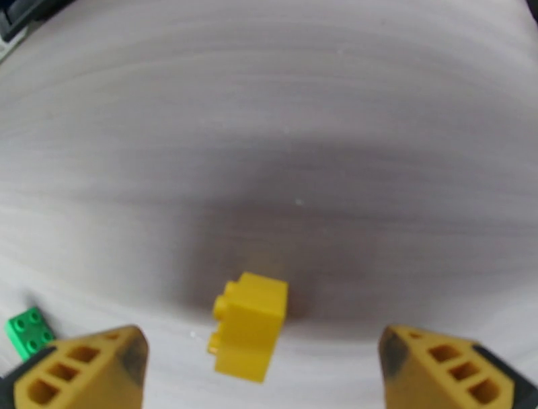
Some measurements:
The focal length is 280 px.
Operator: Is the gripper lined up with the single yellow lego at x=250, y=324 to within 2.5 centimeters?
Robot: yes
